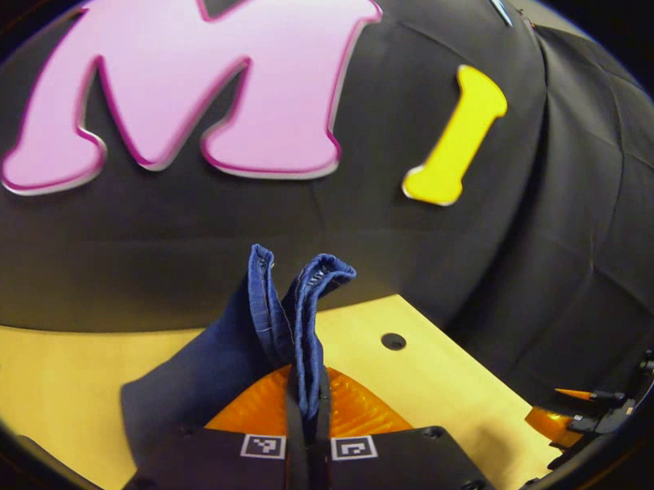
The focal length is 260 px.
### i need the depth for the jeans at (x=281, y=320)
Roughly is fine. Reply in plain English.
Measured from the camera, the jeans at (x=281, y=320) is 136 mm away.

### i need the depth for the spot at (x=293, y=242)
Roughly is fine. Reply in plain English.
Measured from the camera, the spot at (x=293, y=242) is 353 mm away.

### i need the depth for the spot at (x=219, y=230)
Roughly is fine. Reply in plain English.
Measured from the camera, the spot at (x=219, y=230) is 285 mm away.

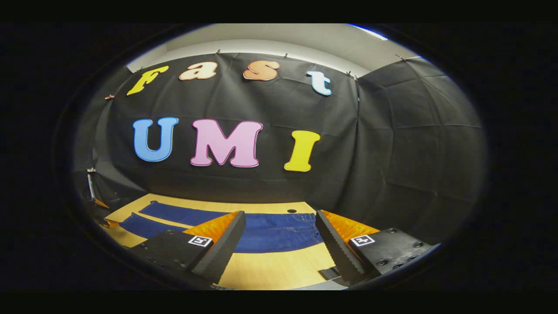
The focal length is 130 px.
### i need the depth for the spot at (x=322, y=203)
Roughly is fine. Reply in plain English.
Measured from the camera, the spot at (x=322, y=203) is 876 mm away.

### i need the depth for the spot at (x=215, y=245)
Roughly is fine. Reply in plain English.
Measured from the camera, the spot at (x=215, y=245) is 66 mm away.

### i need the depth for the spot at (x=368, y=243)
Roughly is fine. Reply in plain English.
Measured from the camera, the spot at (x=368, y=243) is 55 mm away.

